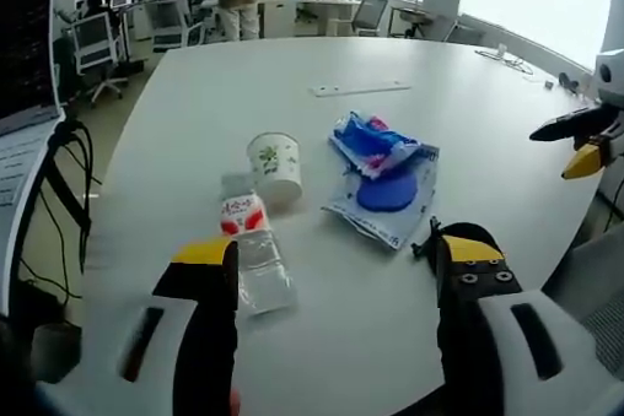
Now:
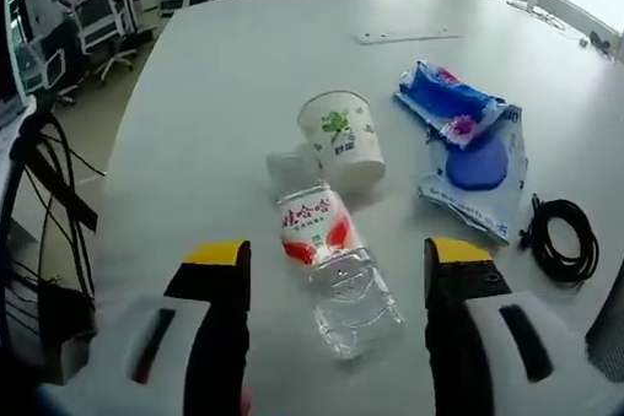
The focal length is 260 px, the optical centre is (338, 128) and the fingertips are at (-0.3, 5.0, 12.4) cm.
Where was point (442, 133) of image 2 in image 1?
[359, 167]
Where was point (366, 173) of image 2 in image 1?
[285, 190]
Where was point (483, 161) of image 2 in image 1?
[390, 189]
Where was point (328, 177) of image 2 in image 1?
[258, 190]
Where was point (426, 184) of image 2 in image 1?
[333, 202]
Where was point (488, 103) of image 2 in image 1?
[396, 144]
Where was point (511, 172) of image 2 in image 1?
[418, 199]
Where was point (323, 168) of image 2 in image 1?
[256, 185]
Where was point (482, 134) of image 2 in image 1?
[393, 169]
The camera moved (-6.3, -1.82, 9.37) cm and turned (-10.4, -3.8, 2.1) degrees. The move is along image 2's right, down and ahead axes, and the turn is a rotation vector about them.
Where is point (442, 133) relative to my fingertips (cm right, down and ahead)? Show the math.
Match in image 1: (359, 167)
Lens distortion: too large to triangulate
Estimated depth ~ 27.7 cm
Right of the camera ~ 11.8 cm
Down from the camera ~ 0.5 cm
Offset = (right, down, depth) - fingertips = (11.8, 0.5, 27.7) - (-0.3, 5.0, 12.4) = (12.1, -4.5, 15.3) cm
Between the fingers? no
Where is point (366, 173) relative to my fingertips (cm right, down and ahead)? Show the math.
Match in image 1: (285, 190)
Lens distortion: small
Corrected for the turn = (285, 190) rotated by (10.4, 3.8, -2.1) degrees = (305, 143)
Shift in x = 305 - 366 = -61 px
Pixels from centre = 305 - 338 = -33 px
Depth = (focal length * move right - pixels from centre * move ahead) / shift = (260 * (-6.3) - (-33) * 9.37) / (-61) = (-1638 - (-309.21)) / (-61) = -1328.79 / (-61) = 21.8 cm
Right of the camera = (x - centre x) * depth / focal length = (366 - 338) * 21.8 / 260 = 2.3 cm
Down from the camera = (y - centre y) * depth / focal length = (173 - 128) * 21.8 / 260 = 3.8 cm
Offset = (right, down, depth) - fingertips = (2.3, 3.8, 21.8) - (-0.3, 5.0, 12.4) = (2.6, -1.2, 9.4) cm
Between the fingers? no
